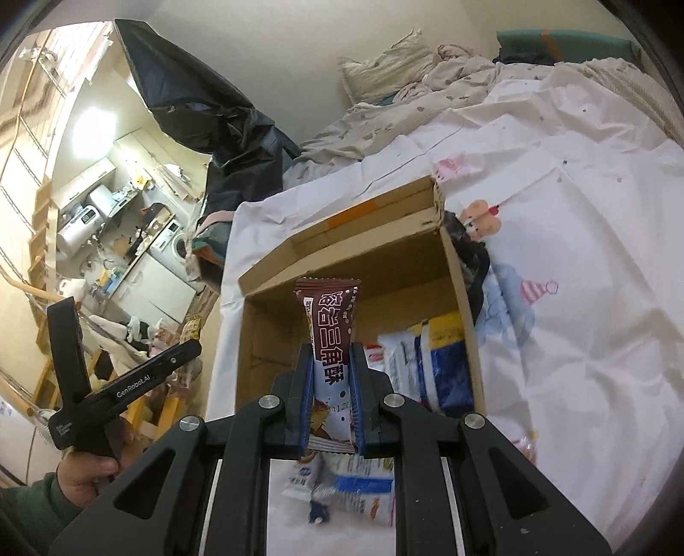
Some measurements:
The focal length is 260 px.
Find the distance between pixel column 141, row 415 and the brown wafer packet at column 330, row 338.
about 179.5 centimetres
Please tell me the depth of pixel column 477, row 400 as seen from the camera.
about 15.9 centimetres
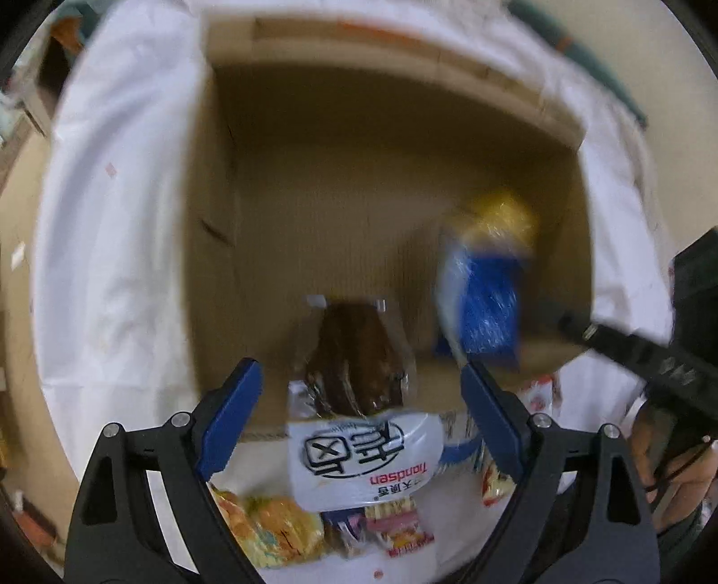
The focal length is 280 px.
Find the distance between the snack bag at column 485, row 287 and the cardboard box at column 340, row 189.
about 12.7 centimetres
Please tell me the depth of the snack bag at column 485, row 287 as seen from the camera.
about 16.7 centimetres
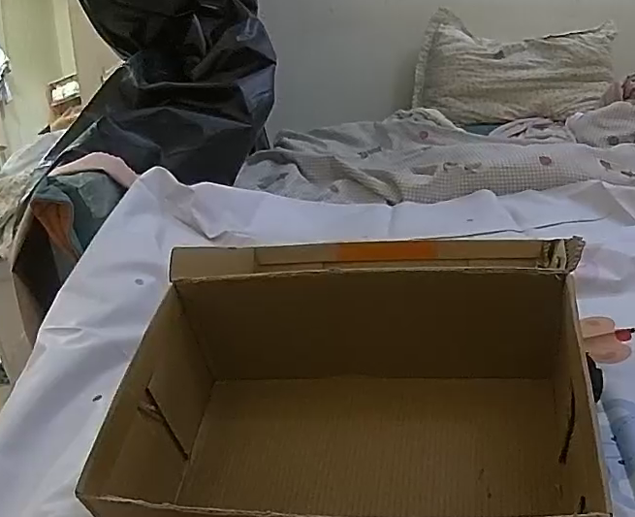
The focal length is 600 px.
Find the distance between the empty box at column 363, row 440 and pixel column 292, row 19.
about 160.0 centimetres
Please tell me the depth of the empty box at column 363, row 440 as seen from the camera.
about 40.4 centimetres
